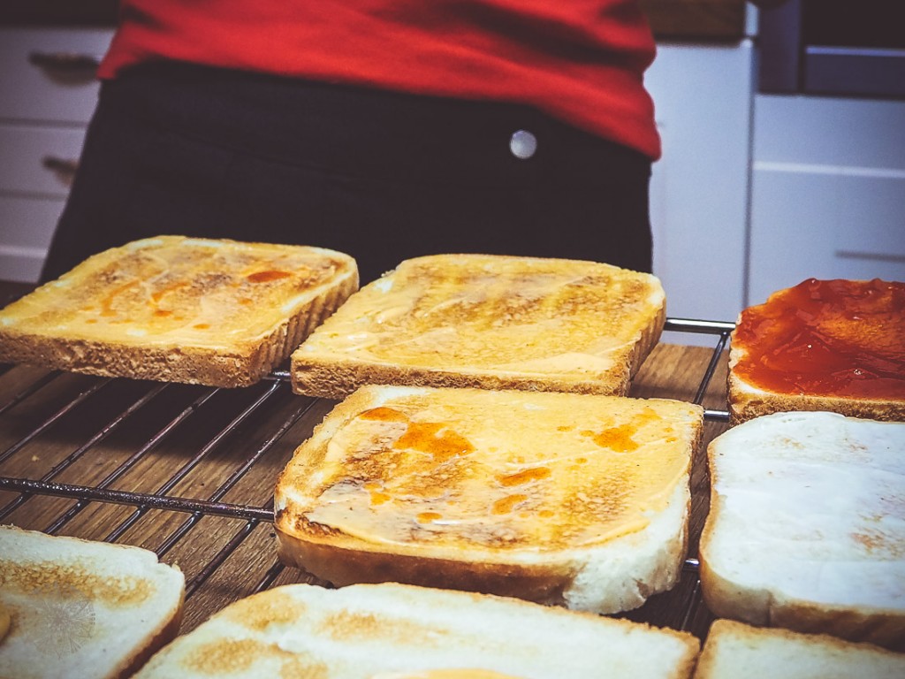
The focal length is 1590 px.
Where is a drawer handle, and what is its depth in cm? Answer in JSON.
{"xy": [66, 65], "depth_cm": 154.4}
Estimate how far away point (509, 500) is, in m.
0.78
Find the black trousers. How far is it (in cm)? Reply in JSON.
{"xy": [346, 173], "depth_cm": 109.6}
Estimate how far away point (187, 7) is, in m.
1.08
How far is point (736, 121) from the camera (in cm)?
136.2
